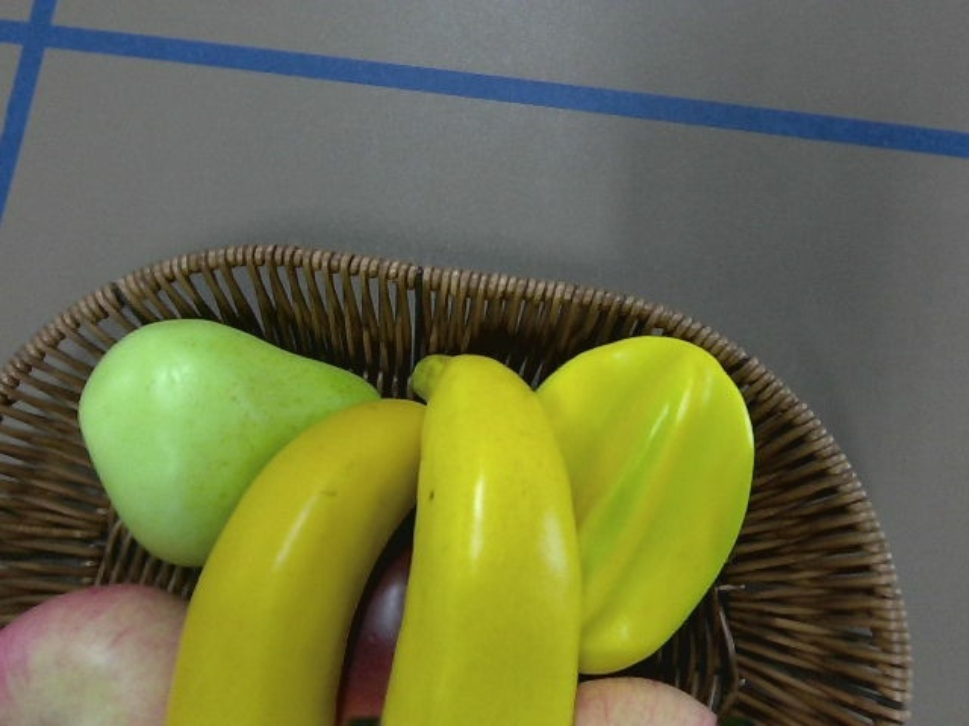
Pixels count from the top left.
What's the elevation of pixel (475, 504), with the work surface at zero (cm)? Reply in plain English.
Its height is 10.7 cm.
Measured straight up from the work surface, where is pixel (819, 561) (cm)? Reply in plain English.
It's 3.0 cm up.
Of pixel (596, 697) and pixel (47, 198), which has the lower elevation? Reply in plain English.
Pixel (47, 198) is lower.
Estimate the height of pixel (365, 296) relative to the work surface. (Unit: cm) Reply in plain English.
Its height is 3.7 cm.
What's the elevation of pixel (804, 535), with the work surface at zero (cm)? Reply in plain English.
Its height is 2.7 cm.
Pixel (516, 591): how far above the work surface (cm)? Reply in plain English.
It's 11.0 cm up.
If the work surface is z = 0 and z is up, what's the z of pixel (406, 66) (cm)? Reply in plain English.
Its height is 0.0 cm.
